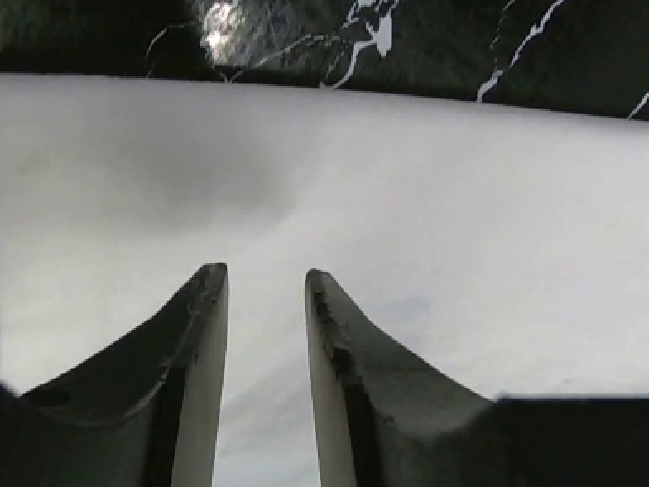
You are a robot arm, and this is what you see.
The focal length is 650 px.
Subtracting the depth of the spot at [439, 477] from that of the spot at [601, 110] gives 6 inches.
The spot at [606, 308] has a depth from the camera of 10 inches.
Along the camera's viewing axis, the spot at [229, 433] is 8 inches out.
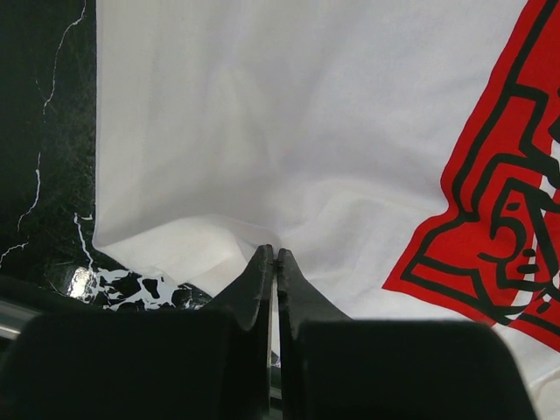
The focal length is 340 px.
Subtracting the depth of the spot at [329, 100] from that of the spot at [437, 242] gives 2 inches.
The spot at [14, 299] has a depth from the camera of 9 inches.
Along the camera's viewing axis, the spot at [98, 53] is 7 inches out.
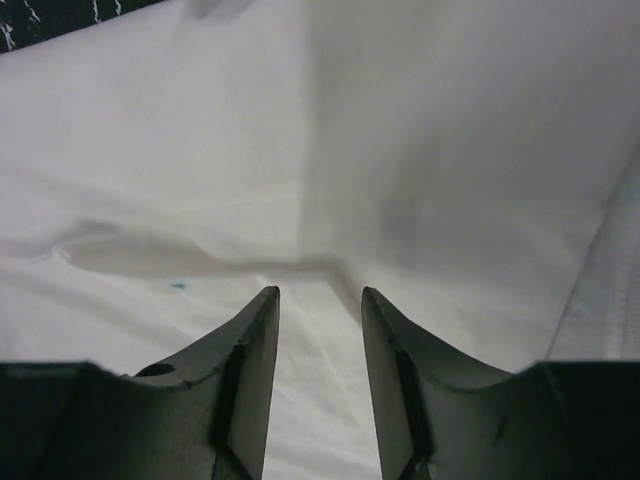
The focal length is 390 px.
Subtracting the depth of the spot at [512, 170] from that of the spot at [312, 178] gives 1 inch.
The spot at [112, 340] has a depth from the camera of 11 inches.
Along the camera's viewing axis, the spot at [442, 211] is 6 inches out.
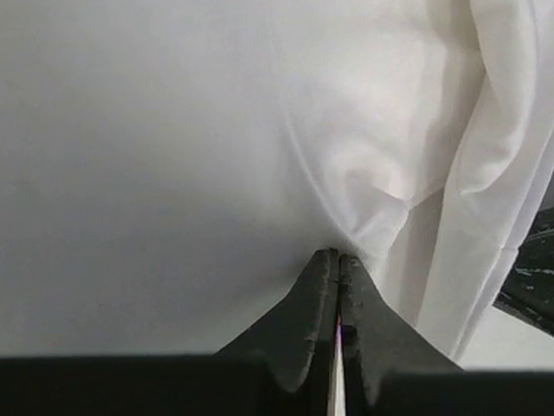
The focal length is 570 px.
The spot at [373, 131] has a depth from the camera of 6 inches.
Along the camera's viewing axis, the spot at [225, 62] is 5 inches out.
